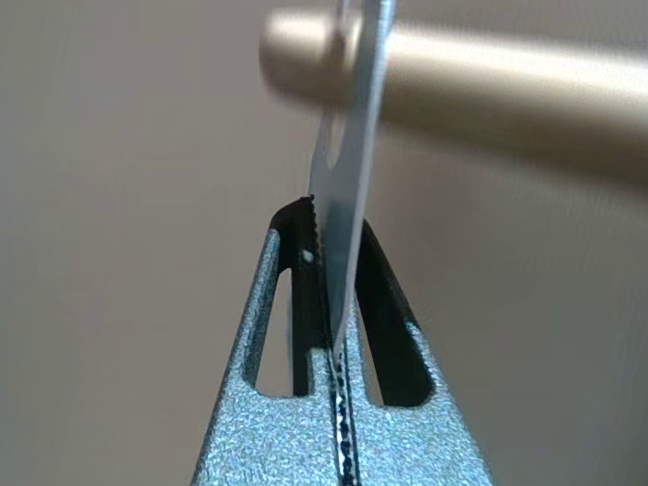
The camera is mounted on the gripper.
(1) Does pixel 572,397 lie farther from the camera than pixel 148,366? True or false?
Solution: false
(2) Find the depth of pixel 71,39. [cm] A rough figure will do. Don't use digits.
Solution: thirty-two centimetres
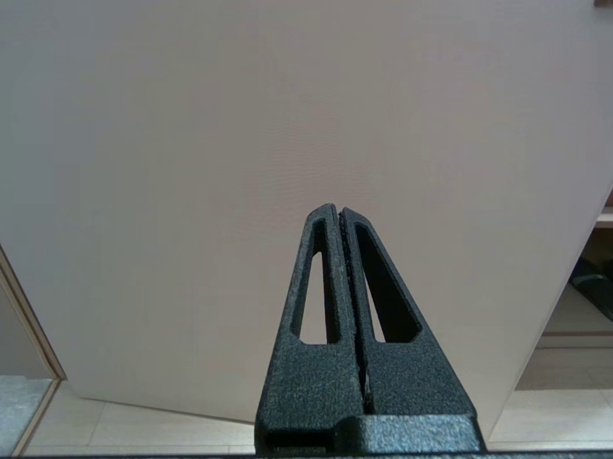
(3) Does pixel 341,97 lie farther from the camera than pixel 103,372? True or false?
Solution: false
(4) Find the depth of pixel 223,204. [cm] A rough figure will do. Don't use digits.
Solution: sixty-two centimetres
